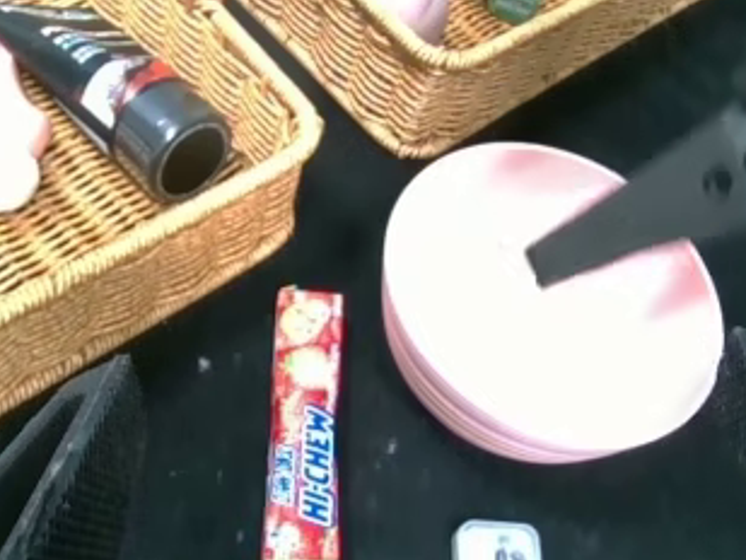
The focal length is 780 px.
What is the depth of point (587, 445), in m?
0.290
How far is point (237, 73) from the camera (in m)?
0.349
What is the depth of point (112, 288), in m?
0.301
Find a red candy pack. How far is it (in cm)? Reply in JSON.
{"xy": [310, 312], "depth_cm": 34.7}
